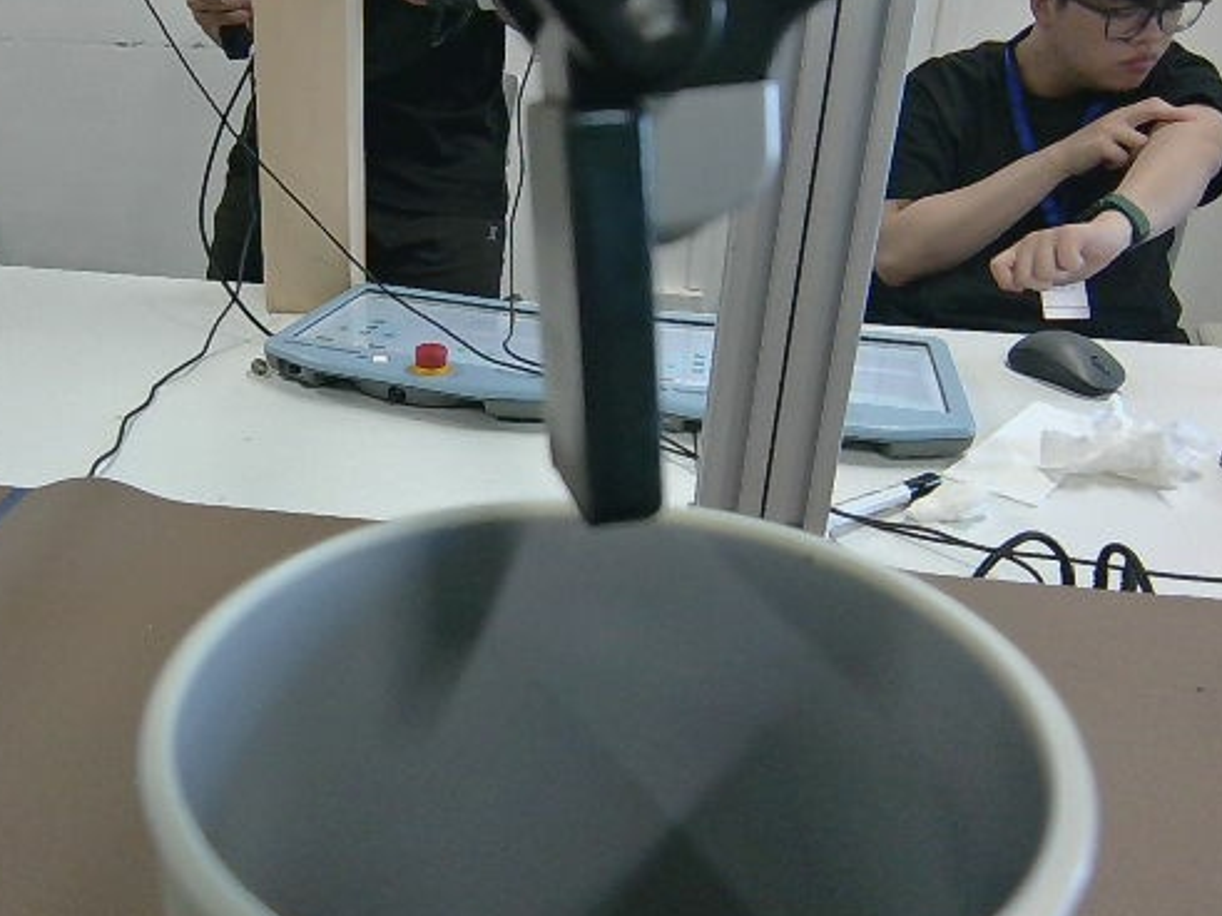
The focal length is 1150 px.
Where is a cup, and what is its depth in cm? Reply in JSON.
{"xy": [503, 740], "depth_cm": 14.5}
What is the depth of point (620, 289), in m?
0.102
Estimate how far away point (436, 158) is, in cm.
152.4
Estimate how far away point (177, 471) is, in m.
0.892
